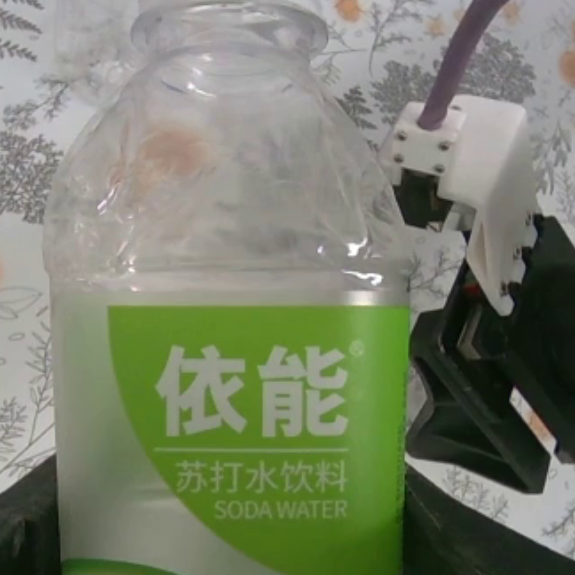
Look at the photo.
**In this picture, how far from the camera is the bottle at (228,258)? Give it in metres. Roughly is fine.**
Approx. 0.09 m

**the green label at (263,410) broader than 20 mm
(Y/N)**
Y

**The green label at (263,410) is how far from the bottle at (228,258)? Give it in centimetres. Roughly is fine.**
Approx. 2 cm

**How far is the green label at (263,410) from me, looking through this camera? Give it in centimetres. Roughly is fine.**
Approx. 9 cm

